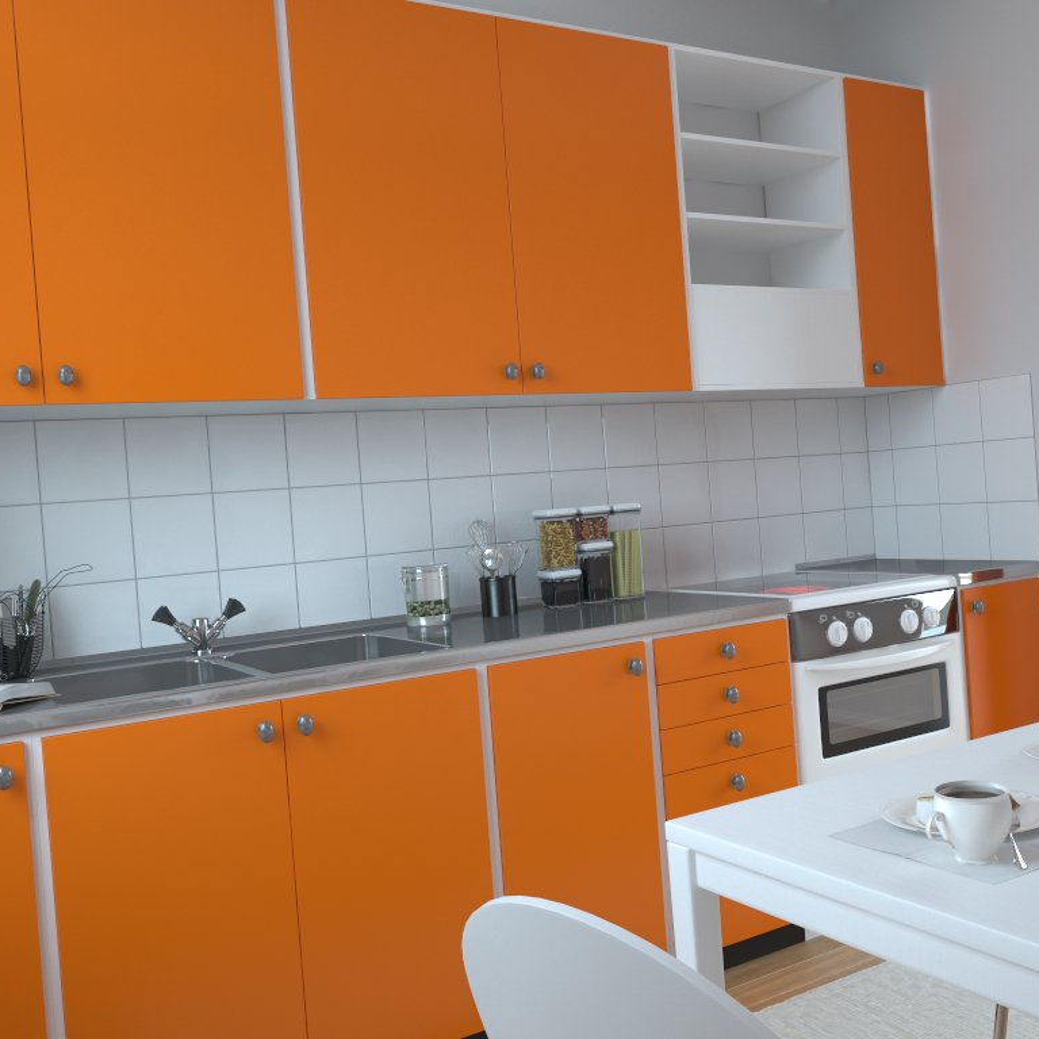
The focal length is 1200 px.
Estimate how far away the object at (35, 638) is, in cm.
254.9
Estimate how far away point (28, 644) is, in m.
2.517
